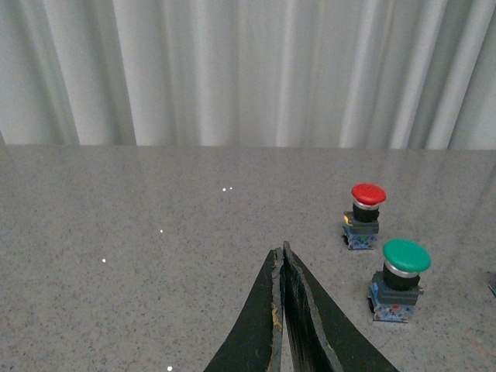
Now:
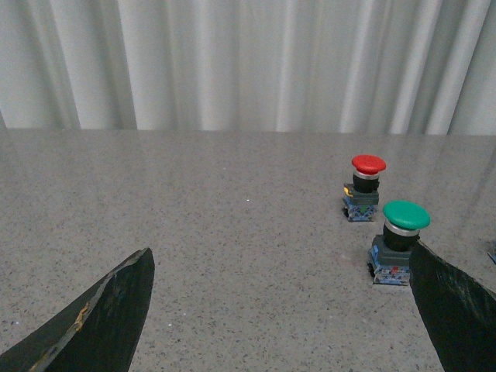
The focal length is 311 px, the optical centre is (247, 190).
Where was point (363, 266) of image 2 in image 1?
[362, 301]
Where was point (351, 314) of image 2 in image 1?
hidden
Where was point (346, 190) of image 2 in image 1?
[346, 218]
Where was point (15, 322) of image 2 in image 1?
[14, 367]
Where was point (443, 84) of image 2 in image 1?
[443, 100]
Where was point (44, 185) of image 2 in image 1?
[43, 209]
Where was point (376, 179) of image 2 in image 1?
[376, 209]
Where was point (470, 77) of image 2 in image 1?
[471, 92]
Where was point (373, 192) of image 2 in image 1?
[373, 222]
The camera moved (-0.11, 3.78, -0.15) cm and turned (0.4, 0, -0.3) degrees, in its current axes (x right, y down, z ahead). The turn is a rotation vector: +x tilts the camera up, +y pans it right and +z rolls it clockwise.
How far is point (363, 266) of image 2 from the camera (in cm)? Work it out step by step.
In image 1: (362, 301)
Lens distortion: small
Without the rotation = (362, 301) rotated by (-0.4, 0, 0.3) degrees = (362, 304)
Disparity in y = 304 − 266 = 38 px
Pixels from centre = 304 − 190 = 114 px
Depth = (focal length × move down − pixels from centre × move ahead) ÷ disparity = (311 × 3.78 − 114 × (-0.15)) ÷ 38 = (1175.58 − (-17.1)) ÷ 38 = 1192.68 ÷ 38 = 31.4 cm
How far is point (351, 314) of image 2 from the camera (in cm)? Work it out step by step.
In image 1: hidden, so can't triangulate
Estimated depth ≈ 26.6 cm
